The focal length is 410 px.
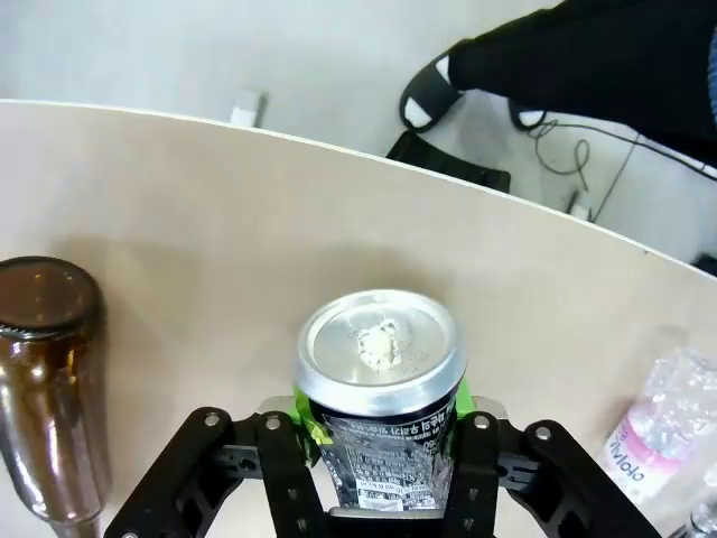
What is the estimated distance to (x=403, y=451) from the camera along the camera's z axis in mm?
108

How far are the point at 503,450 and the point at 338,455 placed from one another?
0.05 meters

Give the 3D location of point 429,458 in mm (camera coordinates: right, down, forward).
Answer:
(24, 54, 111)

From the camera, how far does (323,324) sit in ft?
0.39

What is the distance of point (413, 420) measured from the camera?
10.3 cm

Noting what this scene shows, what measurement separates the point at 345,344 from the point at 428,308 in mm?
27

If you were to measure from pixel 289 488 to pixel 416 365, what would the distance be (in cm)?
4.6

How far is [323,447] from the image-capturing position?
114 millimetres

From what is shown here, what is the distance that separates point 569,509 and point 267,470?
7.6 cm

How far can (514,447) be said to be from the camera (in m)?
0.10

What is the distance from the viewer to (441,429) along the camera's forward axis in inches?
4.27

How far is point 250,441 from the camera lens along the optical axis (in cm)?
10.3

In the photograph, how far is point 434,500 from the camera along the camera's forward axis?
121mm

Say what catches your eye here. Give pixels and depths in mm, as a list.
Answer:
- silver-grey can (380, 364): 108 mm

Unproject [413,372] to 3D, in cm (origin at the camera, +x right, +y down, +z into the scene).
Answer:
(1.7, 2.5, 10.6)
